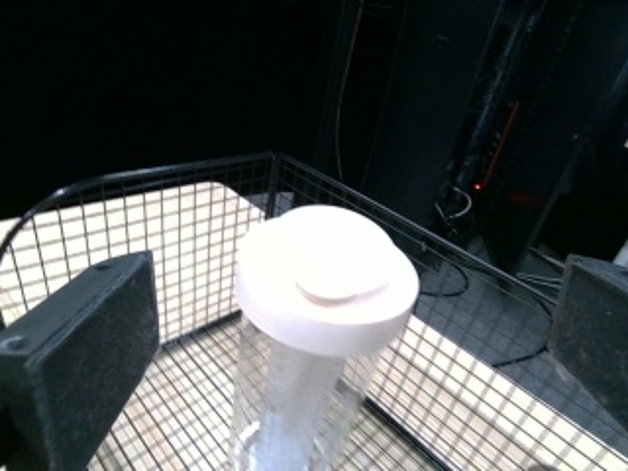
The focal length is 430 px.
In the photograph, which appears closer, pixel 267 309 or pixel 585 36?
pixel 267 309

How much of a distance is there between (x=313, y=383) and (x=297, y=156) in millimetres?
1555

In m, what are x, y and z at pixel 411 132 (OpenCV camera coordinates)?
(0.354, -0.376, 1.558)

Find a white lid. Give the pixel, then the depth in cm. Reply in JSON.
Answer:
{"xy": [324, 277], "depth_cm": 16.8}

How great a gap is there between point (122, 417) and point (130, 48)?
1028 millimetres

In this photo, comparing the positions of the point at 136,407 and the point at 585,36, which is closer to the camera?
the point at 136,407

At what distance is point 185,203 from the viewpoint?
1.909ft

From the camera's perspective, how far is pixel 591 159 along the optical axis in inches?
58.16

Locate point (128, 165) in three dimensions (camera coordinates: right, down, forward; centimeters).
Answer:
(-53.1, -20.0, 121.6)

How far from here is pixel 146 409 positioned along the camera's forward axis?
0.307m

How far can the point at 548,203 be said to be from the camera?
142.0cm

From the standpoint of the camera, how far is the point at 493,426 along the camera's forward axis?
0.353 metres

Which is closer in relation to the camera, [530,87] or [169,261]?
[169,261]

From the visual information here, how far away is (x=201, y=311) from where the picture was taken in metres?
0.411

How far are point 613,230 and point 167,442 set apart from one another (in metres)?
1.833

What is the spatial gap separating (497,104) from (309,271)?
1.617 meters

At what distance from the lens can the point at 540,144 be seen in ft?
4.731

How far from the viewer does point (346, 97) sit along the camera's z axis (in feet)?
5.146
